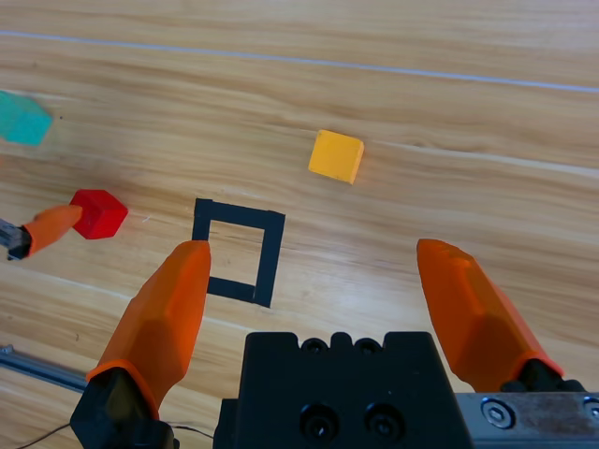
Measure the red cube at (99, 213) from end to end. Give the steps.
Real size: about 5.5 cm
Edge pixels: (99, 190), (99, 238)
Size in pixels = 238 - 190 = 48 px
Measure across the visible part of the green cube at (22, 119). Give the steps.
Real size: about 5.7 cm
Edge pixels: (17, 143), (28, 97)
Size in pixels = sqrt((28 - 17)^2 + (143 - 97)^2) = 47 px
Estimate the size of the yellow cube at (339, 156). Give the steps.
Real size: about 4.3 cm
Edge pixels: (313, 149), (360, 163)
Size in pixels = sqrt((360 - 313)^2 + (163 - 149)^2) = 49 px
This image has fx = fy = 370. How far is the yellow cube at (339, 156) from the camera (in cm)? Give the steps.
Distance = focal length * real size / size in pixels = 370 * 4.3 / 49 = 32.5 cm
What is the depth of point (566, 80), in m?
0.315
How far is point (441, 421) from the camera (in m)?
0.065
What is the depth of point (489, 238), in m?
0.342
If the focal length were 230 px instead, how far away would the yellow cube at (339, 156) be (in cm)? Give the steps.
Distance = focal length * real size / size in pixels = 230 * 4.3 / 49 = 20.2 cm
